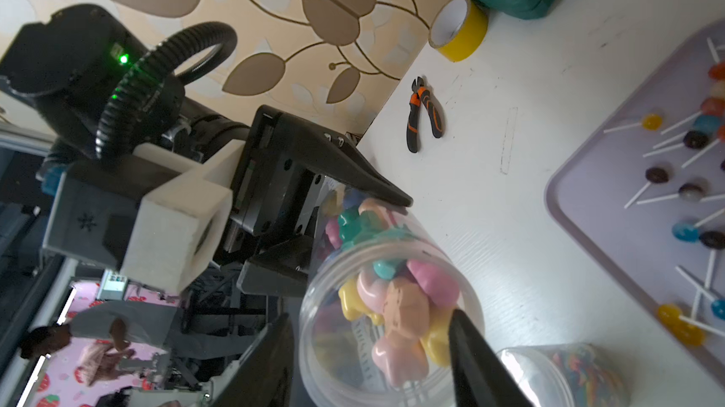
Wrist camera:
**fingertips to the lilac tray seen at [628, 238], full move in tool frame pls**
9.3 inches to the right / 3.1 inches down / 5.5 inches forward

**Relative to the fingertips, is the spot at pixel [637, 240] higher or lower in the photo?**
higher

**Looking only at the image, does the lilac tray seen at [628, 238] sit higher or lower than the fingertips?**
higher

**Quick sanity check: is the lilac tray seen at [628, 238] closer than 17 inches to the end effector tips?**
yep

